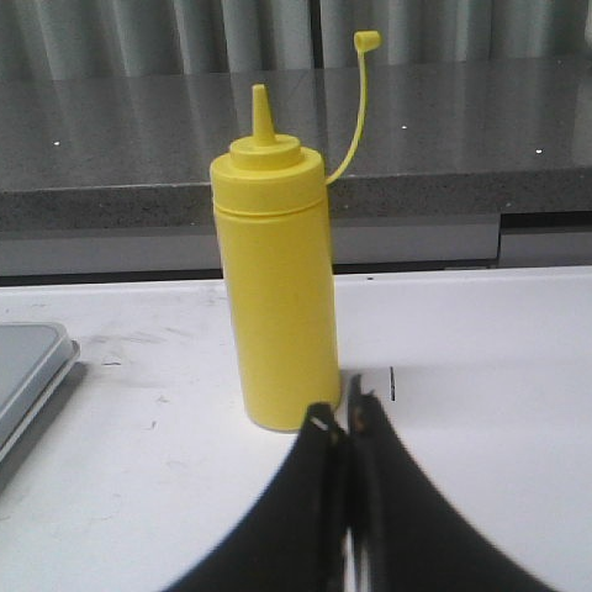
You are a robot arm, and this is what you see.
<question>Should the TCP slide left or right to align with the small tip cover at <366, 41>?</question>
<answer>right</answer>
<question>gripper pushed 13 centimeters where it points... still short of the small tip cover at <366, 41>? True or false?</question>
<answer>true</answer>
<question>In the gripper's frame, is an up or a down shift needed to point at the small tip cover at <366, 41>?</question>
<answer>up</answer>
